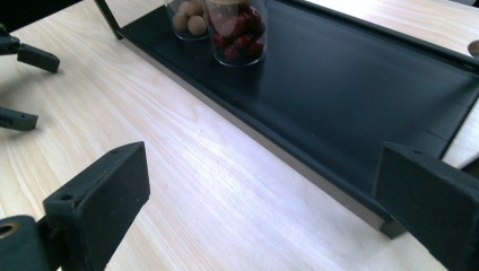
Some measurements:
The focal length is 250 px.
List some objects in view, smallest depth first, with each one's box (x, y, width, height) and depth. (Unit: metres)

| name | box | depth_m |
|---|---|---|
| glass jar of red dates | [203, 0, 65, 67] | 0.242 |
| black metal tray | [112, 0, 367, 221] | 0.245 |

